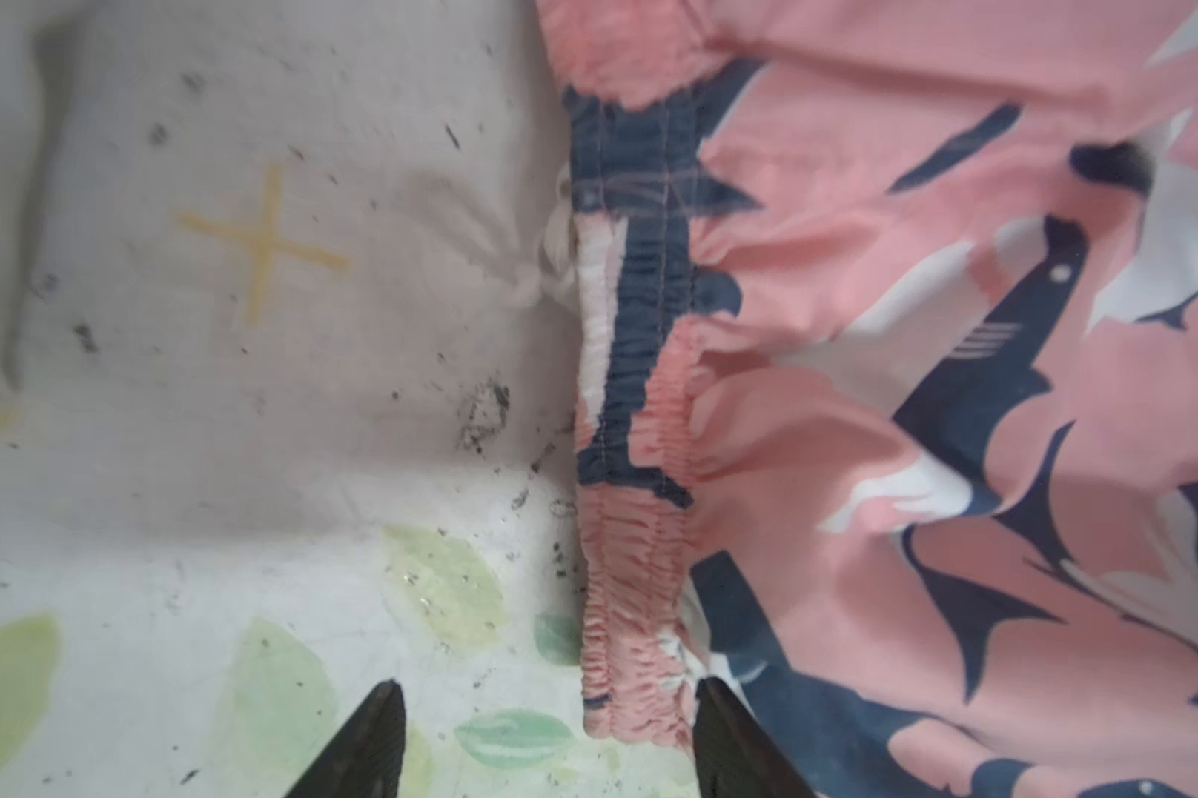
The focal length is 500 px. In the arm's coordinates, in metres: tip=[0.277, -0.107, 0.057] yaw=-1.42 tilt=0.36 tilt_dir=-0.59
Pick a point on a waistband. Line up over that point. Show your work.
Waistband: pixel (631, 601)
Going straight down, the gripper lands at: (505, 588)
Error right in the picture ≈ 0.028 m
Error up in the picture ≈ 0.005 m, ignoring height (the point only appears below the landing spot because of the viewpoint)
Picture right, in the arm's axes = (cos(yaw), sin(yaw)) = (cos(-1.42), sin(-1.42)) = (0.150, -0.989)
Picture up, in the arm's axes = (-sin(yaw), cos(yaw)) = (0.989, 0.150)
Move = error right × picture right + error up × picture up = 0.028 × (0.150, -0.989) + 0.005 × (0.989, 0.150) = (0.009, -0.027) m
Goal = tip + move = (0.277, -0.107) + (0.009, -0.027) = (0.286, -0.134) m
Distance to move = √(0.009² + (-0.027)²) = 0.028 m
Lined up before the move (within 0.02 m)? 0.028 ≥ 0.02, so no
